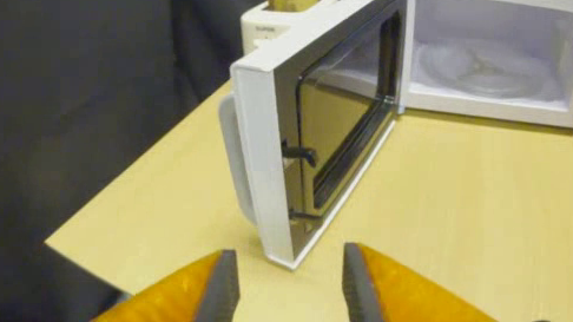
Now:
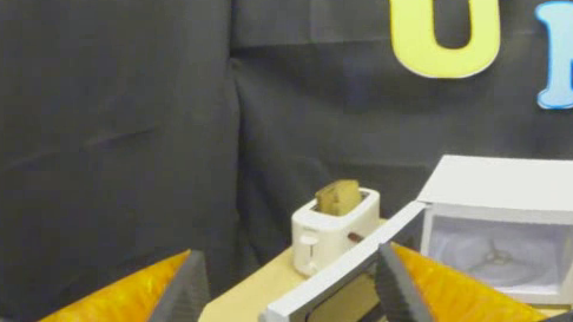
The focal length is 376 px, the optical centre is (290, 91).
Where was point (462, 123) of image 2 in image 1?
out of view
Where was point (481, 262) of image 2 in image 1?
[468, 72]
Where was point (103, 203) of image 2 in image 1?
[18, 48]
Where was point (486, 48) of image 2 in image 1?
out of view
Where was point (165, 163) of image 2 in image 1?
out of view
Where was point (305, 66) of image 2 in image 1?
out of view
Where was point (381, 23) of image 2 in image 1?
out of view
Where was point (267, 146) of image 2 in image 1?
out of view
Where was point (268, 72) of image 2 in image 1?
out of view
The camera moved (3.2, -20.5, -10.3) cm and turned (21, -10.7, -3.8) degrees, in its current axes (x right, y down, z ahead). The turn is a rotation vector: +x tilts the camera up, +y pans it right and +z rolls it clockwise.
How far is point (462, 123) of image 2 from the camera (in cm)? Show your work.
Match in image 1: out of view, so can't triangulate
Depth ~ 97.5 cm
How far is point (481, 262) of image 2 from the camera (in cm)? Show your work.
Match in image 1: (468, 72)
Lens distortion: too large to triangulate
Depth ~ 64.2 cm
